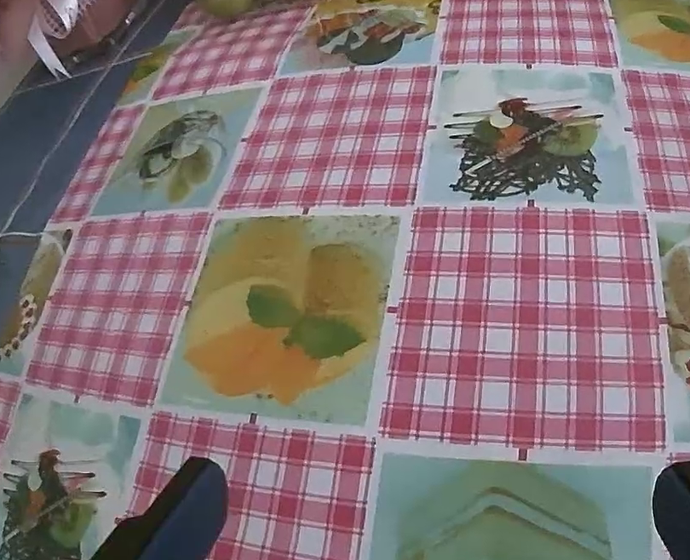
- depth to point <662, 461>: 6.7 in.
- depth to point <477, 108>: 11.6 in.
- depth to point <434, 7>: 14.2 in.
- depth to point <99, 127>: 16.2 in.
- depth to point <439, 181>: 10.7 in.
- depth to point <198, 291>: 11.0 in.
